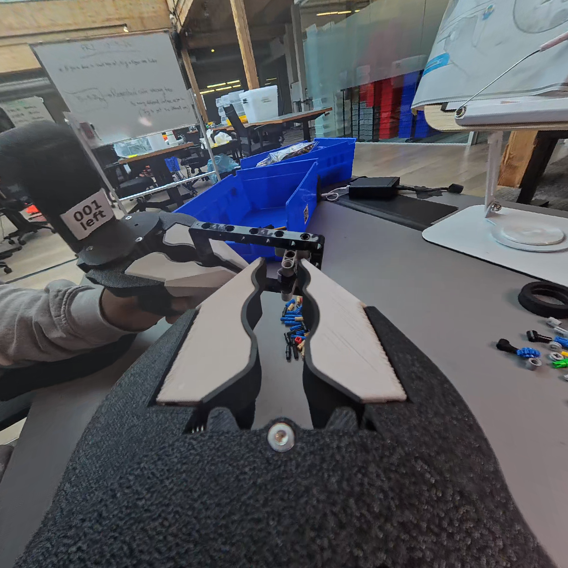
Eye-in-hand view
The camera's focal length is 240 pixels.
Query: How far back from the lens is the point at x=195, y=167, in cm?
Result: 390.9 centimetres
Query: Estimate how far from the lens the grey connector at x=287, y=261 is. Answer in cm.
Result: 13.8 centimetres
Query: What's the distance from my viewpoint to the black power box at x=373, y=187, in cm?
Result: 54.8 centimetres
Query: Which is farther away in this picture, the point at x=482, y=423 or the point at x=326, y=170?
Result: the point at x=326, y=170
